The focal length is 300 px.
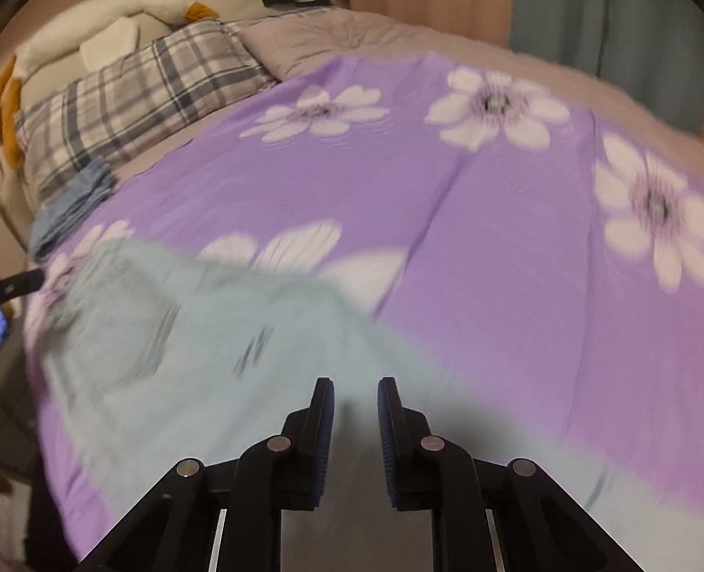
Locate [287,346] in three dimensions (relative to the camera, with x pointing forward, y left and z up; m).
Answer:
(0.196, 0.043, -0.040)

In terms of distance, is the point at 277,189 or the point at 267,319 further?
the point at 277,189

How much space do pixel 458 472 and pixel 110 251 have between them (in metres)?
0.334

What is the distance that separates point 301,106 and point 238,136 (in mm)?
153

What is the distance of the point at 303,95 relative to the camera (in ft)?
1.766

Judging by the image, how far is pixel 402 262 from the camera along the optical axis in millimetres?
237

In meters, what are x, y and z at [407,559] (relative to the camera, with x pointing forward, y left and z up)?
(0.106, -0.028, -0.138)

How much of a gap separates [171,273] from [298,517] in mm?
203

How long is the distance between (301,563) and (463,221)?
11.51 inches

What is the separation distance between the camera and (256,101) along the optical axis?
51.8cm

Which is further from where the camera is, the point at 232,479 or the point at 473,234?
the point at 473,234

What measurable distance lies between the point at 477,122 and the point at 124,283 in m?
0.497

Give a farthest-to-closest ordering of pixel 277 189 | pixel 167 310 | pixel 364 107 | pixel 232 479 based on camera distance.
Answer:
pixel 364 107 > pixel 277 189 > pixel 167 310 > pixel 232 479

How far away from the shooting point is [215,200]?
0.334 metres

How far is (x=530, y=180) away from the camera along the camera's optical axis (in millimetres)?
302

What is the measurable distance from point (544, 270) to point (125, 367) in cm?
36.0

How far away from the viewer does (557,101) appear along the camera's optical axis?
1.156 ft

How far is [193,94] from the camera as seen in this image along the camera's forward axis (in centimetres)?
56.5

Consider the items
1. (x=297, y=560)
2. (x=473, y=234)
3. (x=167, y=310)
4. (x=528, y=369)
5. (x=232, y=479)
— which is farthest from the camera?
(x=473, y=234)

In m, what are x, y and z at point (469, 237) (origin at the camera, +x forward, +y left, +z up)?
(0.254, -0.104, 0.044)

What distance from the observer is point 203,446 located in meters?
0.156

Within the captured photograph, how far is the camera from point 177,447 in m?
0.154

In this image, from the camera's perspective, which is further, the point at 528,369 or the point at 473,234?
the point at 473,234
